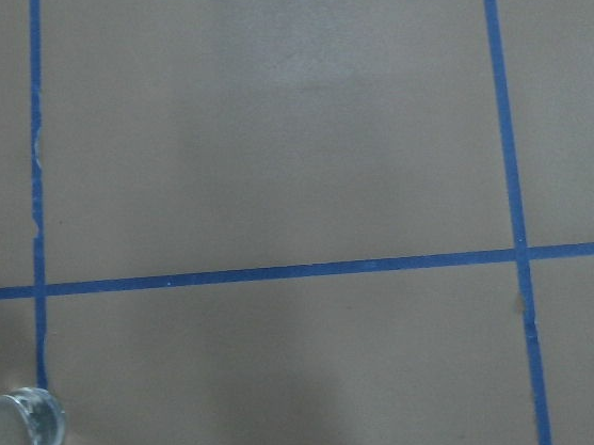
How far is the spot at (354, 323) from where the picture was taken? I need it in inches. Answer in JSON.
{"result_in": 15.8}

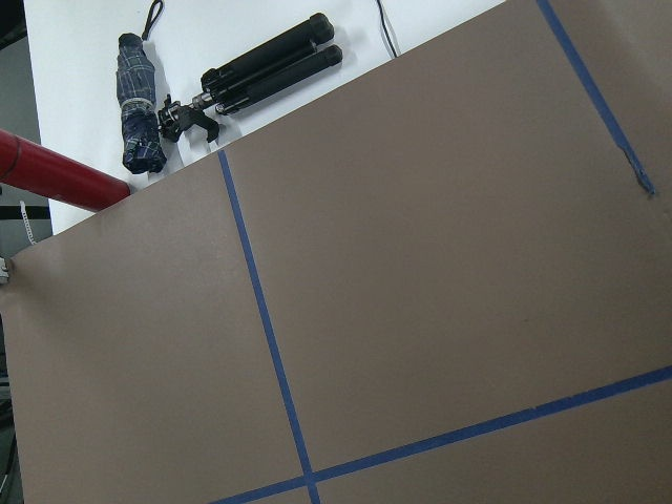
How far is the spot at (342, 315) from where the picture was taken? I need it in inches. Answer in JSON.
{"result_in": 20.5}

